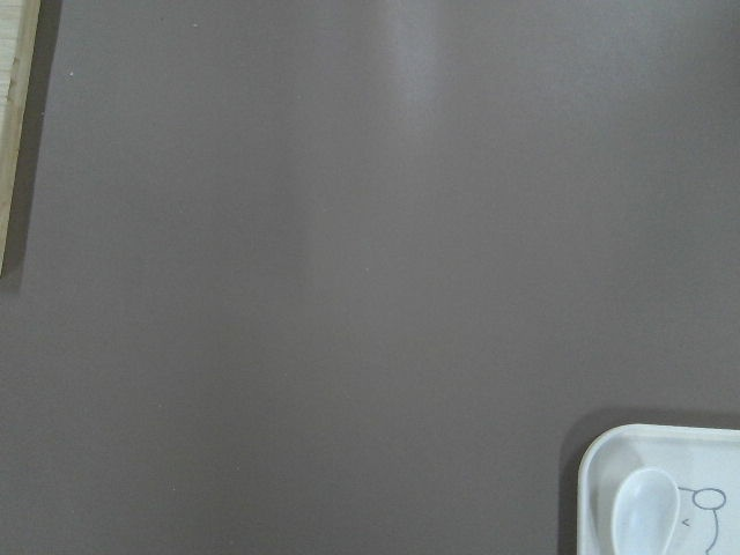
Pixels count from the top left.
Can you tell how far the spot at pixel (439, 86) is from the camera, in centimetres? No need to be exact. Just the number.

35

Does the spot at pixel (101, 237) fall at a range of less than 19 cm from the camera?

no

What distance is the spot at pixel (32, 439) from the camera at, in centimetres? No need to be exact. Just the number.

32

